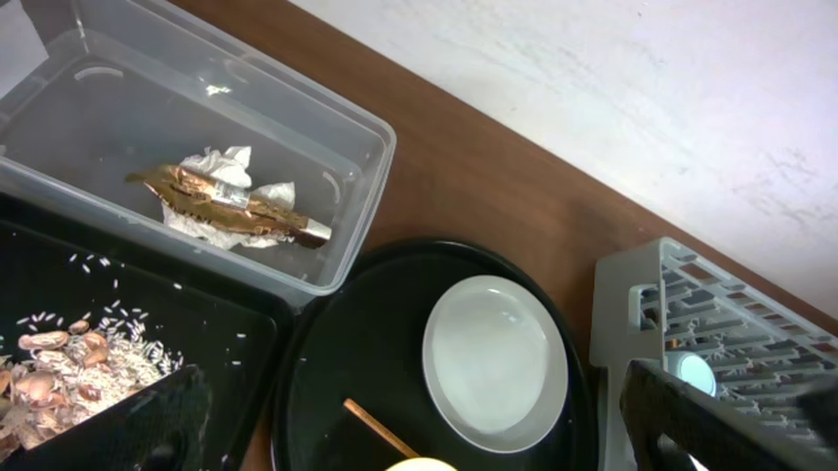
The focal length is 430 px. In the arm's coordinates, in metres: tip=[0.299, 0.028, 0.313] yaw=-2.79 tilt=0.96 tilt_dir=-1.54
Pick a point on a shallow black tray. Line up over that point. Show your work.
Shallow black tray: at (249, 321)
Going straight down, the gripper lands at: (261, 420)
Error right in the image ≈ -0.024 m
Error up in the image ≈ 0.083 m
Image right, in the arm's axes = (cos(yaw), sin(yaw)) = (cos(-2.79), sin(-2.79)) = (-0.939, -0.344)
Image up, in the arm's axes = (-sin(yaw), cos(yaw)) = (0.344, -0.939)
Move = error right × image right + error up × image up = -0.024 × (-0.939, -0.344) + 0.083 × (0.344, -0.939) = (0.051, -0.070) m
Target = tip + move = (0.299, 0.028) + (0.051, -0.070) = (0.350, -0.042) m
Distance to move = √(0.051² + (-0.070)²) = 0.087 m
Already lined up (within 0.02 m)? 0.087 ≥ 0.02, so no
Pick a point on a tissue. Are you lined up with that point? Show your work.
Tissue: at (224, 166)
Going straight down, the gripper lands at: (261, 420)
Error right in the image ≈ -0.071 m
Error up in the image ≈ 0.207 m
Image right, in the arm's axes = (cos(yaw), sin(yaw)) = (cos(-2.79), sin(-2.79)) = (-0.939, -0.344)
Image up, in the arm's axes = (-sin(yaw), cos(yaw)) = (0.344, -0.939)
Move = error right × image right + error up × image up = -0.071 × (-0.939, -0.344) + 0.207 × (0.344, -0.939) = (0.138, -0.170) m
Target = tip + move = (0.299, 0.028) + (0.138, -0.170) = (0.437, -0.142) m
Distance to move = √(0.138² + (-0.170)²) = 0.219 m
Lined up (within 0.02 m)? 0.219 ≥ 0.02, so no
